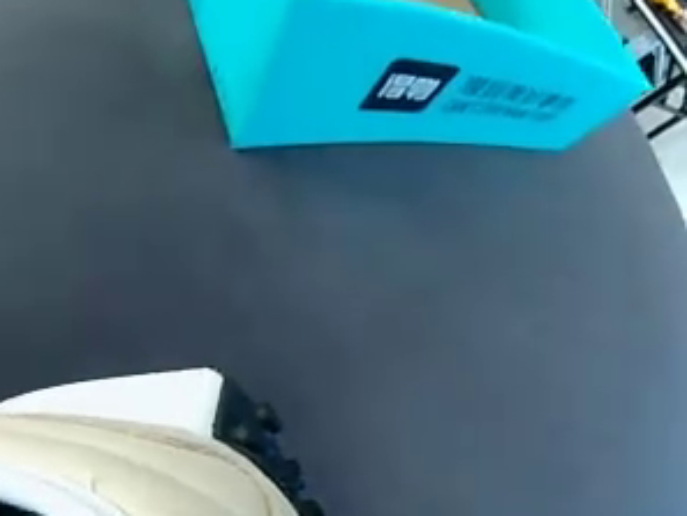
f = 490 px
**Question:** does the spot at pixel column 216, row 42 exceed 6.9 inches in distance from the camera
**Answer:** yes

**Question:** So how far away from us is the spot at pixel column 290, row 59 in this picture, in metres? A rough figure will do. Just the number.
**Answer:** 0.26

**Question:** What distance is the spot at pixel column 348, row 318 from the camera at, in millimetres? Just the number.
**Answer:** 309

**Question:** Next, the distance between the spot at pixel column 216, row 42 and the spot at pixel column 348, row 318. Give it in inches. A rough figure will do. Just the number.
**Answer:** 9

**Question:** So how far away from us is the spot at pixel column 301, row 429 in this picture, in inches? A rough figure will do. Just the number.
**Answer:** 11

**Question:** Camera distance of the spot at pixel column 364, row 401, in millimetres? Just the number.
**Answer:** 291

